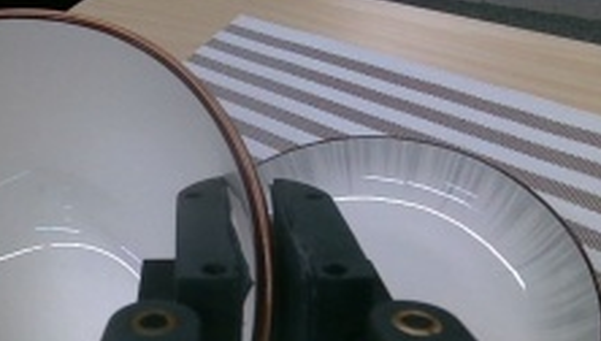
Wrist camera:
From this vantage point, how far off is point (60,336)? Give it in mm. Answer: 166 mm
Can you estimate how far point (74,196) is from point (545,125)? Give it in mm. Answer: 289 mm
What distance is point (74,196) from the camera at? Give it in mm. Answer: 169 mm
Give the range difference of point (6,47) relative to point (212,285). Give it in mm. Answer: 81 mm
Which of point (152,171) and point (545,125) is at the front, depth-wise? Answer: point (152,171)
